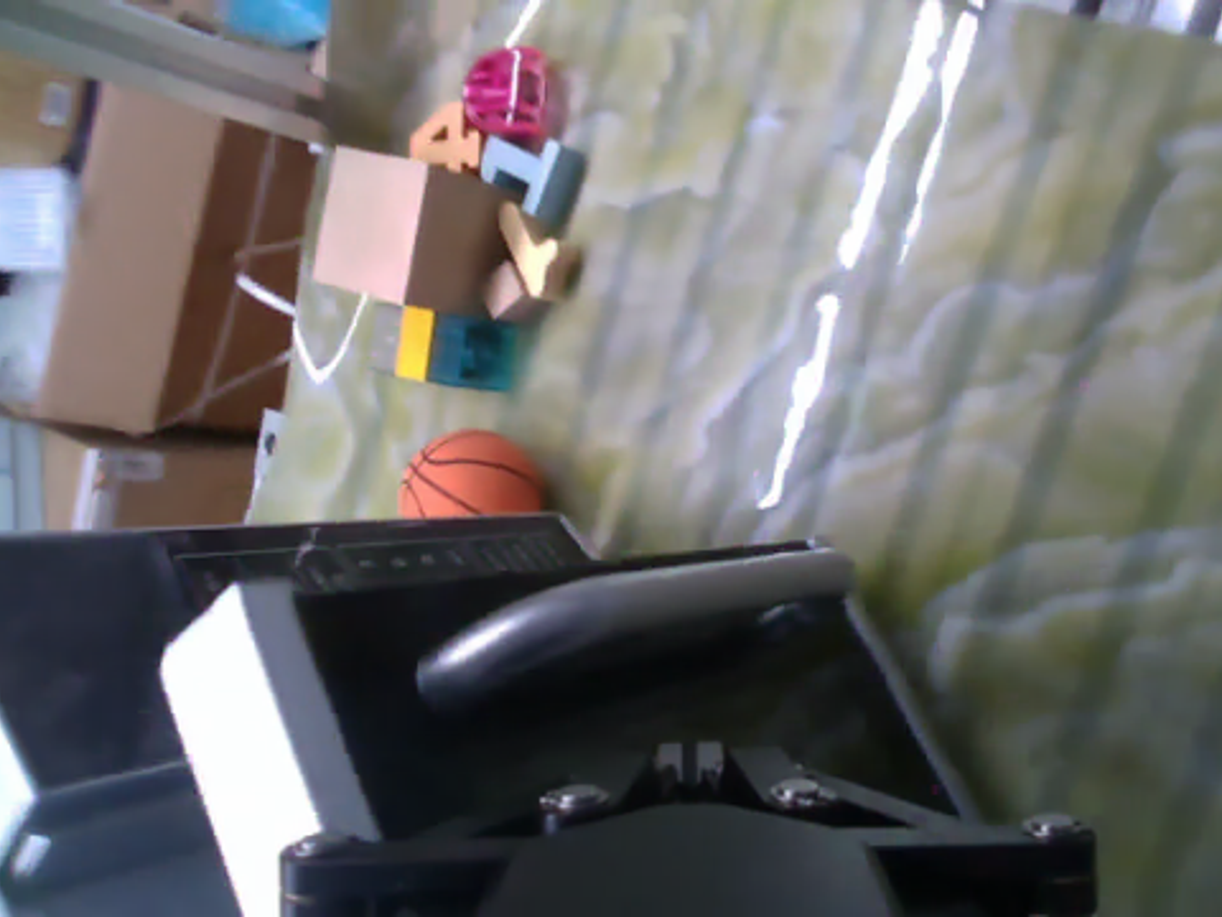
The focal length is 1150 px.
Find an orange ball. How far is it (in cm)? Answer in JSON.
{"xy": [474, 475], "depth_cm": 47.9}
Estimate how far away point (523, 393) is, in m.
0.53
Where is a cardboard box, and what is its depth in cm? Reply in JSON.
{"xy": [156, 340], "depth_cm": 164.6}
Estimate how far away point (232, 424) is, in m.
1.80
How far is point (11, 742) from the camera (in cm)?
25.2
